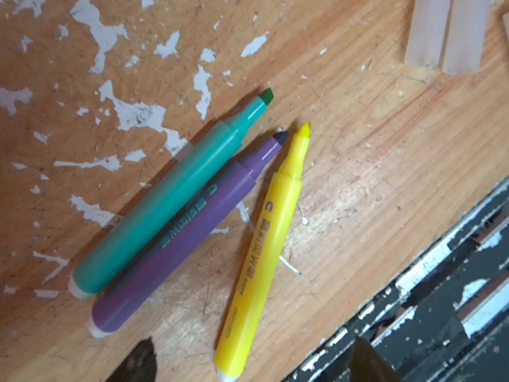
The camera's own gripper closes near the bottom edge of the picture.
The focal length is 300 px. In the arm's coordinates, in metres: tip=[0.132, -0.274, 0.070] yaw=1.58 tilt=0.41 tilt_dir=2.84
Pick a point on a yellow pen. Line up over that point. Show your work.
Yellow pen: at (286, 186)
Spot straight below the gripper: (229, 283)
Error right in the image ~ 0.026 m
Error up in the image ~ 0.047 m
Image right, in the arm's axes = (cos(yaw), sin(yaw)) = (cos(1.58), sin(1.58)) = (-0.009, 1.000)
Image up, in the arm's axes = (-sin(yaw), cos(yaw)) = (-1.000, -0.009)
Move = error right * image right + error up * image up = 0.026 * (-0.009, 1.000) + 0.047 * (-1.000, -0.009) = (-0.047, 0.026) m
Target = tip + move = (0.132, -0.274) + (-0.047, 0.026) = (0.085, -0.248) m
Length of the move = sqrt((-0.047)**2 + 0.026**2) = 0.054 m
Lined up to begin with (within 0.02 m)? 0.054 >= 0.02, so no
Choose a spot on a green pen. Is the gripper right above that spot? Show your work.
Green pen: at (186, 178)
Spot straight below the gripper: (229, 283)
Error right in the image ~ -0.020 m
Error up in the image ~ 0.051 m
Image right, in the arm's axes = (cos(yaw), sin(yaw)) = (cos(1.58), sin(1.58)) = (-0.009, 1.000)
Image up, in the arm's axes = (-sin(yaw), cos(yaw)) = (-1.000, -0.009)
Move = error right * image right + error up * image up = -0.020 * (-0.009, 1.000) + 0.051 * (-1.000, -0.009) = (-0.051, -0.020) m
Target = tip + move = (0.132, -0.274) + (-0.051, -0.020) = (0.081, -0.294) m
Length of the move = sqrt((-0.051)**2 + (-0.020)**2) = 0.055 m
Lined up (within 0.02 m)? 0.055 >= 0.02, so no
